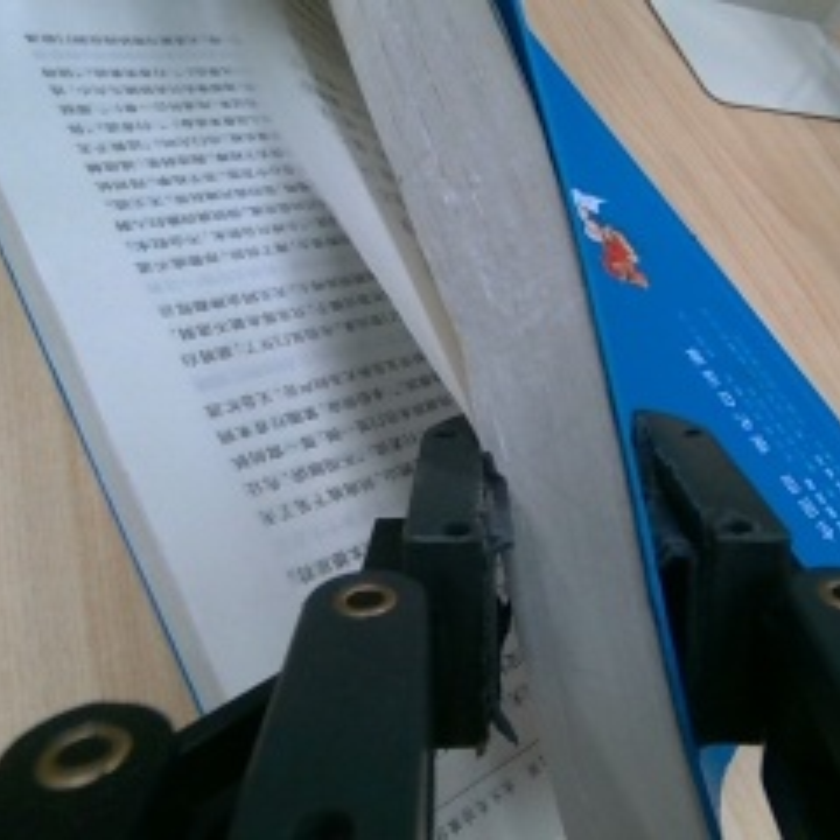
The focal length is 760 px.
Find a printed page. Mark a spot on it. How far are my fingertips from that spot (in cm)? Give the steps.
Where the fingertips would meet: pixel (555, 478), depth ≈ 11.2 cm
Printed page: pixel (257, 393), depth ≈ 16.6 cm
Ahead = object depth − fingertip depth = 16.6 − 11.2 = 5.4 cm
Right of the fingertips ≈ -6.1 cm
Down from the fingertips ≈ -1.4 cm
Distance = √(ahead² + right² + down²) = √(5.4² + (-6.1)² + (-1.4)²) = 8.3 cm
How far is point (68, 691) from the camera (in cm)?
13.4
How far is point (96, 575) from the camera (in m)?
0.146
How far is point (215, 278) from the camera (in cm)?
17.5
